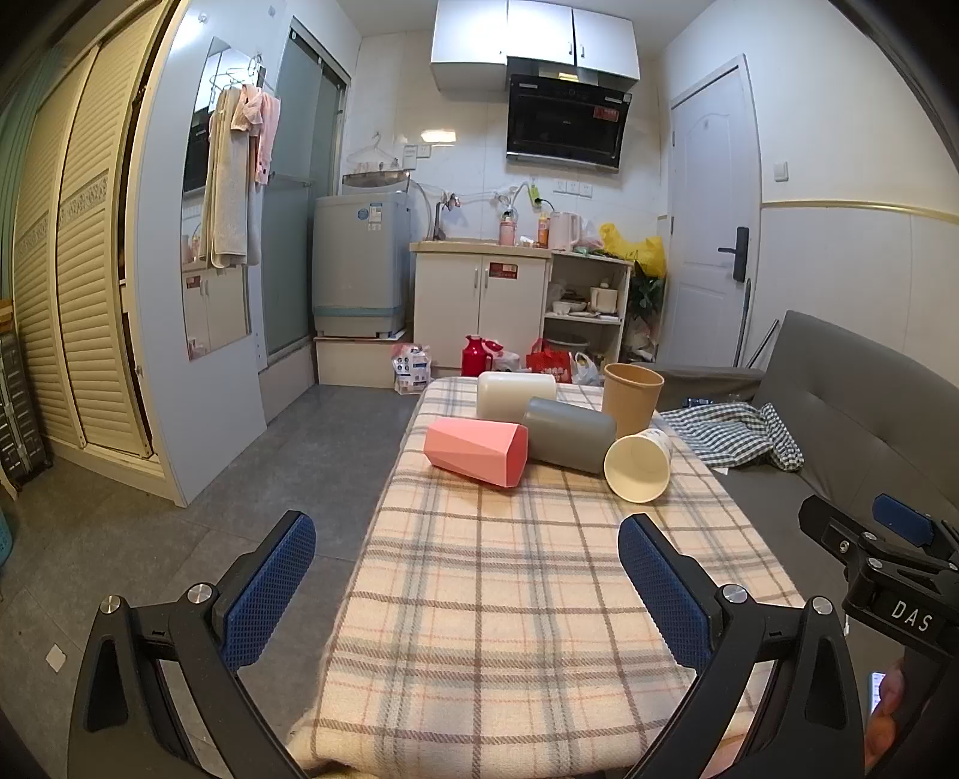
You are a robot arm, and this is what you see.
deeper of the brown paper cup at pixel (x=630, y=393) and the grey cup at pixel (x=567, y=436)	brown paper cup
longest side of the grey cup at pixel (x=567, y=436) (meters)	0.097
true width of the grey cup at pixel (x=567, y=436) (meters)	0.068
the brown paper cup at pixel (x=630, y=393) distance from the grey cup at pixel (x=567, y=436) (meters)	0.135
